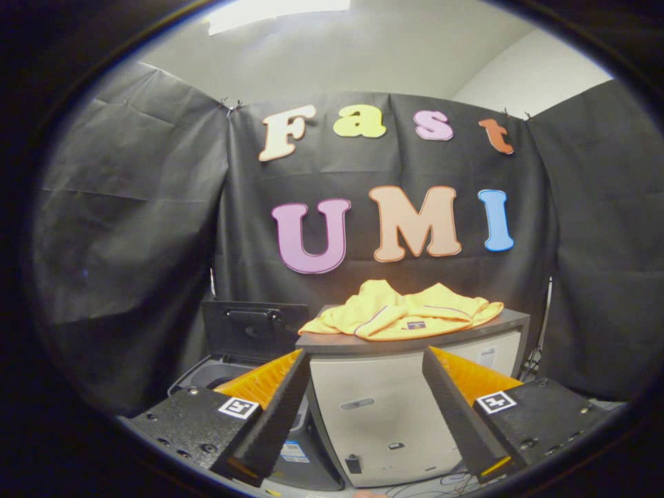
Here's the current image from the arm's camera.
Input: Which lies at the greater depth: the washing machine at (224, 375) or the cabinet at (406, 387)?
Output: The washing machine sits farther back.
Input: Which lies at the greater depth: the surface at (353, 408) or the surface at (322, 106)?
Output: The surface at (322, 106) sits farther back.
Input: Which lies at the greater depth: the surface at (342, 330) or the surface at (534, 329)?
Output: The surface at (534, 329) sits farther back.
Input: Which lies at the greater depth: the surface at (457, 330) or the surface at (408, 270)?
Output: The surface at (408, 270) sits farther back.
Input: how far is the cabinet at (406, 387) from the washing machine at (224, 375) in real life
No need to be exact.
Output: My estimate is 559mm.
Input: Please tell me the depth of the surface at (236, 297) as seen from the camera. No need to be exact.
Output: It's roughly 843mm from the lens.
Input: Kindly provide the distance between the surface at (236, 297) and the surface at (342, 330). No need to be exact.
Output: That's roughly 656mm.
Input: How far is it from the surface at (408, 270) over to the surface at (457, 330)? No need to be exact.
Output: Roughly 544mm.
